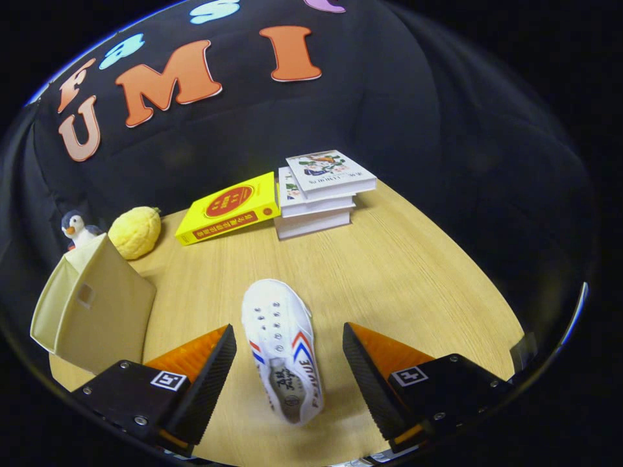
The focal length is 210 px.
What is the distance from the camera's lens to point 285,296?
0.251 meters

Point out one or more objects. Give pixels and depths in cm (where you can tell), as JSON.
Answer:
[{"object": "small penguin toy", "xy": [76, 228]}, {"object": "cream storage box", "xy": [91, 307]}, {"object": "yellow book", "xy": [228, 209], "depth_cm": 43.5}, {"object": "yellow lumpy plush", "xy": [135, 231], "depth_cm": 38.3}, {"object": "wooden table", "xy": [384, 273], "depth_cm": 32.2}, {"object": "white shoe", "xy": [283, 346], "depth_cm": 18.9}]

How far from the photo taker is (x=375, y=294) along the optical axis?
0.292 m

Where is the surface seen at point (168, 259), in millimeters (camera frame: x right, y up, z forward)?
(-326, -67, 406)

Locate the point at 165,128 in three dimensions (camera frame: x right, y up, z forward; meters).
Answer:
(-0.453, 0.404, 0.486)

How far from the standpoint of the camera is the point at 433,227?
1.311ft

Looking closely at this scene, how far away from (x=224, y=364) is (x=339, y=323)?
188 millimetres

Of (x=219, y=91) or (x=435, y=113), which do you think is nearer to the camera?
(x=219, y=91)

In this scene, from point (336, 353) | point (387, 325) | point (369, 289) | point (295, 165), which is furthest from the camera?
point (295, 165)

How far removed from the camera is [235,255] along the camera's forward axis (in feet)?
1.309

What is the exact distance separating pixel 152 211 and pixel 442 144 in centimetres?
100.6

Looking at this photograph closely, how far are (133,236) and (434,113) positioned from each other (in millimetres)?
1043

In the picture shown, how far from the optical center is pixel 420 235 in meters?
0.387

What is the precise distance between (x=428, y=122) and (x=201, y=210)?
829mm

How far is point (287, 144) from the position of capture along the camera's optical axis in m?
0.628

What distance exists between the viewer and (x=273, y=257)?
0.384 metres

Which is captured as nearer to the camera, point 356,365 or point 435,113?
point 356,365

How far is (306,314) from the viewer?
24.5cm
